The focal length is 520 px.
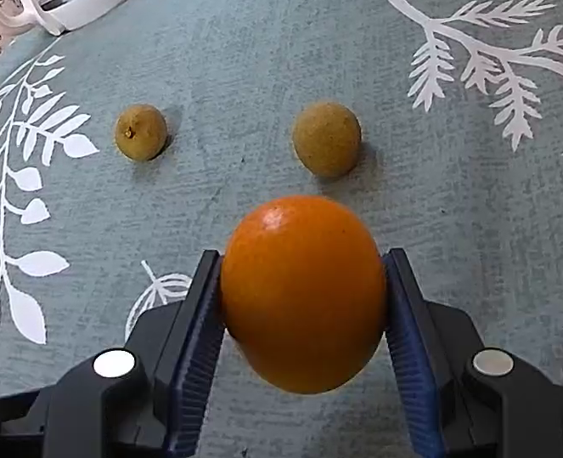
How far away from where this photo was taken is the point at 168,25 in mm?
335

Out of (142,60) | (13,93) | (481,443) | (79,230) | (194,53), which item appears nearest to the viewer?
(481,443)

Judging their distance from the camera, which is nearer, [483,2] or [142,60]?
[483,2]

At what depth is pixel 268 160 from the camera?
8.51 inches

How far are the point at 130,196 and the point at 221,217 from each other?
6.1 cm

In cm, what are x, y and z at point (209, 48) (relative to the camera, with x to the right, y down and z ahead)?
(-4.3, -10.6, 29.4)

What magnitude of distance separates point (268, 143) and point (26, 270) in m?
0.140

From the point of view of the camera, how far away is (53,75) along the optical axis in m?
0.388

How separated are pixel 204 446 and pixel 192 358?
7.8cm

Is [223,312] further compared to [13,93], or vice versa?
[13,93]

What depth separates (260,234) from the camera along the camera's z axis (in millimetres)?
106

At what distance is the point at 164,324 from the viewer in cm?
9.5

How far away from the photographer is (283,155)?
0.214 meters

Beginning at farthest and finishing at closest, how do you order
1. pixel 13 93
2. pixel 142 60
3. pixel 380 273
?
pixel 13 93
pixel 142 60
pixel 380 273

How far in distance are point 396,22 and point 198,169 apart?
0.116m

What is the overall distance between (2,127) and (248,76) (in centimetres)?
23.8

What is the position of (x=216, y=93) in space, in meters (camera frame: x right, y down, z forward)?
(-0.034, -0.069, 0.263)

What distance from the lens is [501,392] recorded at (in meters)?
0.072

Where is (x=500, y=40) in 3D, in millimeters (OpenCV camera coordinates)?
(92, -76, 193)

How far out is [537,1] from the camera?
19.7 centimetres

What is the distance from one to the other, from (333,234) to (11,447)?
2.83 inches

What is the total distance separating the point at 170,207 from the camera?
22.7 centimetres

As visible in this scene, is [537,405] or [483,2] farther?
[483,2]
